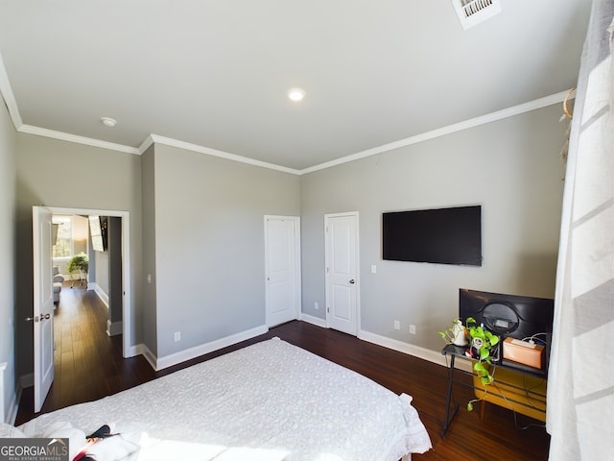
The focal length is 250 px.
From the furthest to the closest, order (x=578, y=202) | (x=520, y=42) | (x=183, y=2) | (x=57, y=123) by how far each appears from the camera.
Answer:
(x=57, y=123)
(x=520, y=42)
(x=183, y=2)
(x=578, y=202)

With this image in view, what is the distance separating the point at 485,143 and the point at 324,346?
3222 millimetres

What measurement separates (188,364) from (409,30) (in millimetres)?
3938

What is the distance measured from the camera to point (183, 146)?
3287 millimetres

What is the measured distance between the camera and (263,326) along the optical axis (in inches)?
163

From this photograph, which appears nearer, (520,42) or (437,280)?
(520,42)

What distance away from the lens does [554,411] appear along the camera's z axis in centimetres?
100

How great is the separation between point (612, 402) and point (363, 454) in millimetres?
1018

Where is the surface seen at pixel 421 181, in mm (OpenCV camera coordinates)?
(1454, -627, 3199)

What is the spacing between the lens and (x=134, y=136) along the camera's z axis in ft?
10.1

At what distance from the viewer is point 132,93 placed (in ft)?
7.15

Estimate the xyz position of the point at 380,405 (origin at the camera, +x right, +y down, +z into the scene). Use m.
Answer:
(0.45, 1.06, 1.53)

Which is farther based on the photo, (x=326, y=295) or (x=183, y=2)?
(x=326, y=295)

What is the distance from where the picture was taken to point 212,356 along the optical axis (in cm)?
335

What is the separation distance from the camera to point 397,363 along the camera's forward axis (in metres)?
3.09

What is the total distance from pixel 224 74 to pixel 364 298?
128 inches

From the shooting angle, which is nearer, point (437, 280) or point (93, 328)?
point (437, 280)

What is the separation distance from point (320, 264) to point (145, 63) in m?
3.48

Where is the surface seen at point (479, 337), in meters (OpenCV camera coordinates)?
(1.32, 0.82, 1.93)

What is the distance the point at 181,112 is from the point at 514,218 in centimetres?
351

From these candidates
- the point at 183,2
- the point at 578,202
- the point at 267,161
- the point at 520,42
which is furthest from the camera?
the point at 267,161

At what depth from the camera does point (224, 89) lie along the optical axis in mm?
2154

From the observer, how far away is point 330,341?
380cm
